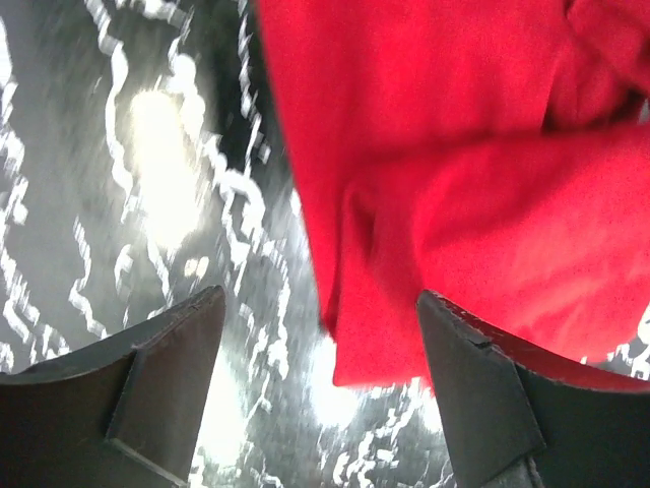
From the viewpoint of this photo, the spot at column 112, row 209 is 7 inches away.
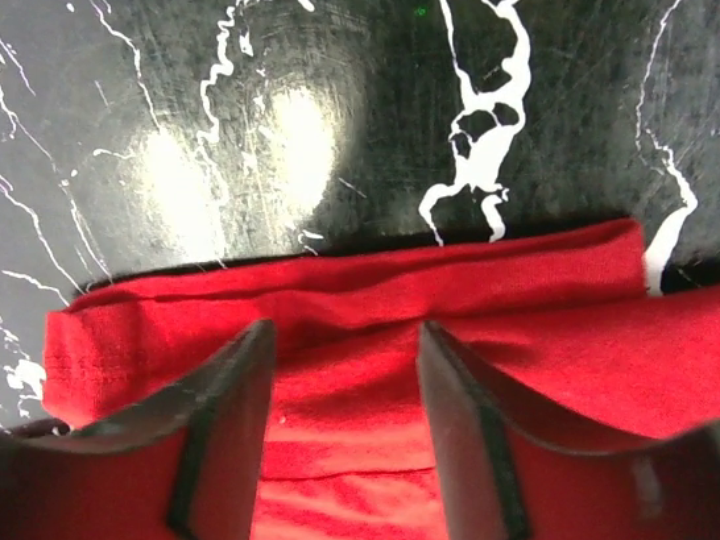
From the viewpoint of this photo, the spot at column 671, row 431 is 5 inches away.
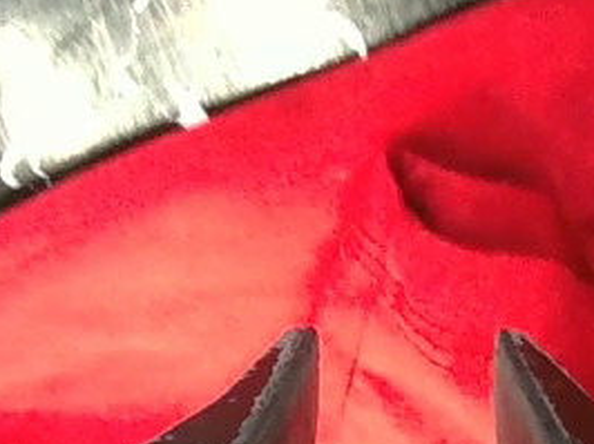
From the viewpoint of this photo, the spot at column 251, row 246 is 8 inches away.
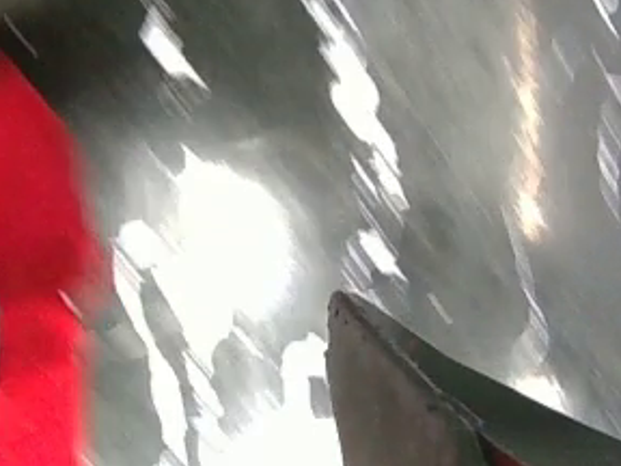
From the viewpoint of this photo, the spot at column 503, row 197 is 8 inches away.
